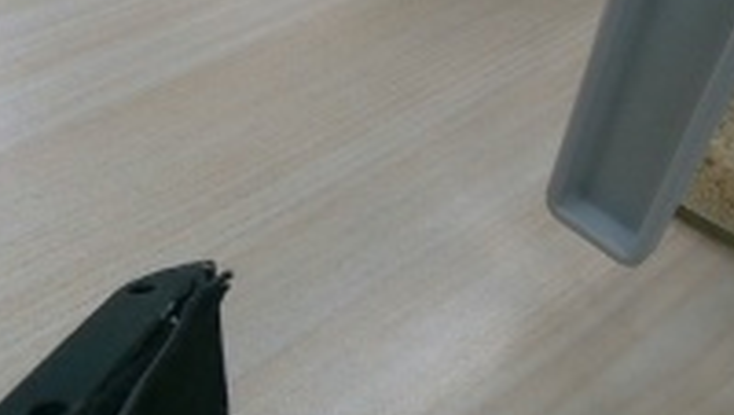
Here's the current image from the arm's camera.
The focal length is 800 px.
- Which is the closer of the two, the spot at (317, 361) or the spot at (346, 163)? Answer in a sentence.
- In the comparison between the spot at (317, 361) and the spot at (346, 163), the closer to the camera is the spot at (317, 361).
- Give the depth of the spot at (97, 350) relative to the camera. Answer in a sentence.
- In this image, the depth of the spot at (97, 350) is roughly 75 mm.
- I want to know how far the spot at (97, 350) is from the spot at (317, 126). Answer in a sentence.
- The vector from the spot at (97, 350) to the spot at (317, 126) has a length of 122 mm.
